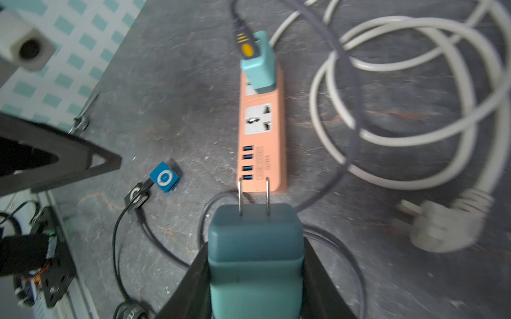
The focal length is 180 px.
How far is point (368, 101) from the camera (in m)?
0.193
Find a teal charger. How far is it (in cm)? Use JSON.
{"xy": [256, 240], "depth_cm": 7.3}
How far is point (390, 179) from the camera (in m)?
0.168
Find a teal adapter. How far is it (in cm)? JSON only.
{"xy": [258, 68], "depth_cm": 17.6}
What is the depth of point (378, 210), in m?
0.166
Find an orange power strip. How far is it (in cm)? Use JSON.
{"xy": [261, 146], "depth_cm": 19.7}
